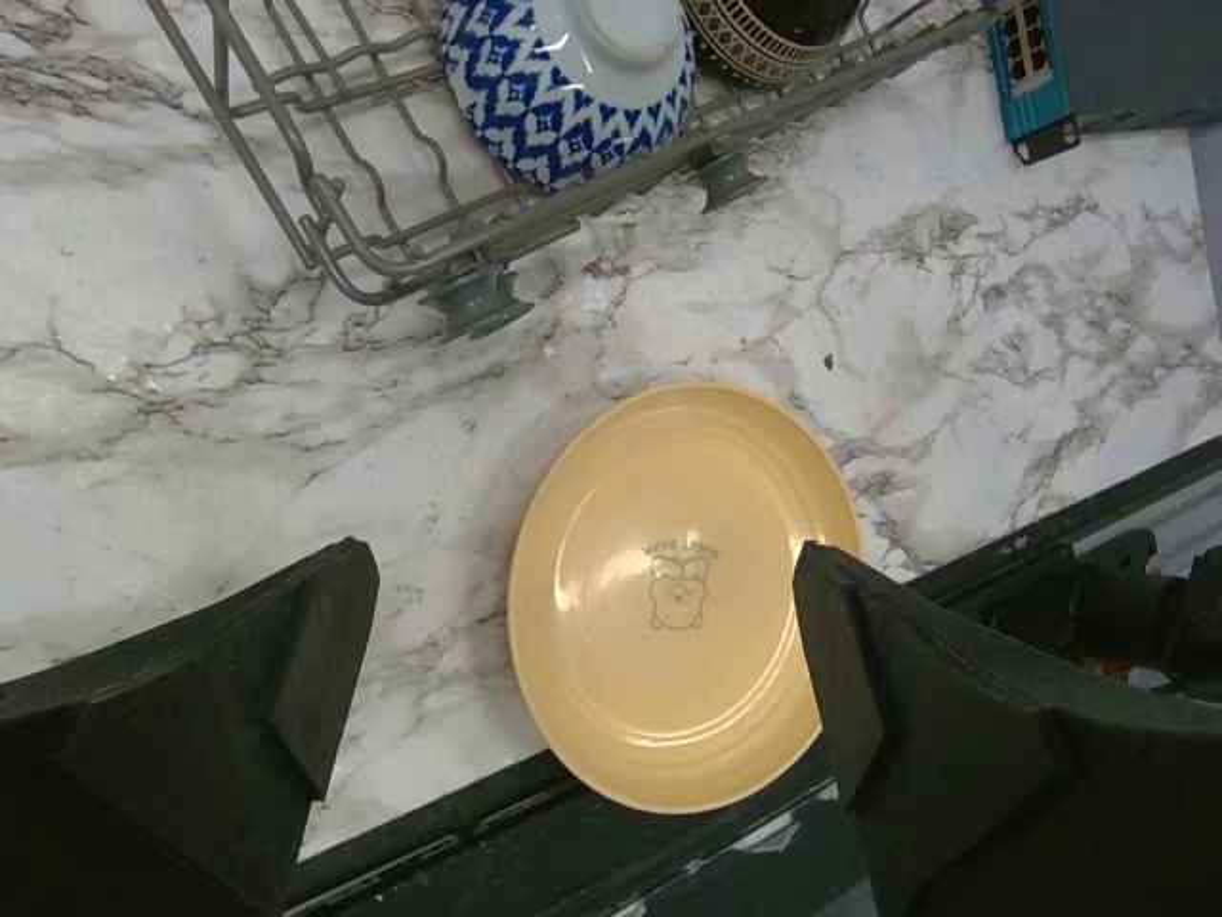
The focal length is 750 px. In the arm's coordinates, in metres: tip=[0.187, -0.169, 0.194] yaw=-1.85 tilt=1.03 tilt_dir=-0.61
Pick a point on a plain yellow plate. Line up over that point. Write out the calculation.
Plain yellow plate: at (659, 667)
Going straight down, the gripper lands at: (393, 542)
Offset right in the picture ≈ 0.127 m
Offset up in the picture ≈ -0.061 m
Picture right, in the arm's axes = (cos(yaw), sin(yaw)) = (cos(-1.85), sin(-1.85)) = (-0.276, -0.961)
Picture up, in the arm's axes = (-sin(yaw), cos(yaw)) = (0.961, -0.276)
Move = offset right · picture right + offset up · picture up = 0.127 · (-0.276, -0.961) + (-0.061) · (0.961, -0.276) = (-0.094, -0.105) m
Target = tip + move = (0.187, -0.169) + (-0.094, -0.105) = (0.093, -0.274) m
Length of the move = √((-0.094)² + (-0.105)²) = 0.141 m
Lined up before moving (within 0.02 m)? 0.141 ≥ 0.02, so no
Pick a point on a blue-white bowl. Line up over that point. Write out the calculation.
Blue-white bowl: at (569, 86)
Going straight down, the gripper lands at: (393, 542)
Offset right in the picture ≈ 0.050 m
Offset up in the picture ≈ 0.178 m
Picture right, in the arm's axes = (cos(yaw), sin(yaw)) = (cos(-1.85), sin(-1.85)) = (-0.276, -0.961)
Picture up, in the arm's axes = (-sin(yaw), cos(yaw)) = (0.961, -0.276)
Move = offset right · picture right + offset up · picture up = 0.050 · (-0.276, -0.961) + 0.178 · (0.961, -0.276) = (0.157, -0.097) m
Target = tip + move = (0.187, -0.169) + (0.157, -0.097) = (0.344, -0.266) m
Length of the move = √(0.157² + (-0.097)²) = 0.185 m
Lined up before moving (within 0.02 m)? 0.185 ≥ 0.02, so no
